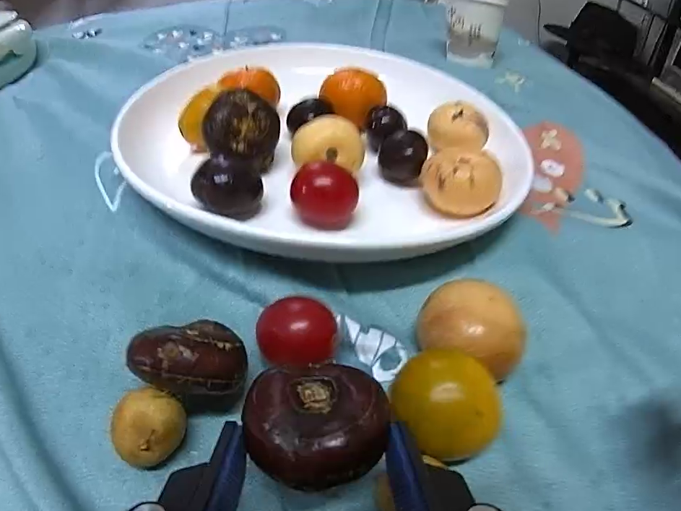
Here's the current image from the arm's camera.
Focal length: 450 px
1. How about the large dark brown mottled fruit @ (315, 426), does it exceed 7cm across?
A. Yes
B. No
B. No
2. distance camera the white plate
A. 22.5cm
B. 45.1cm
A. 22.5cm
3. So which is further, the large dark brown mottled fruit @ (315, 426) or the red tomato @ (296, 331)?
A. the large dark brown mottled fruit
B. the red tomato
B. the red tomato
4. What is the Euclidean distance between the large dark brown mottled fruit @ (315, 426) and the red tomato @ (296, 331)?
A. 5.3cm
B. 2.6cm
A. 5.3cm
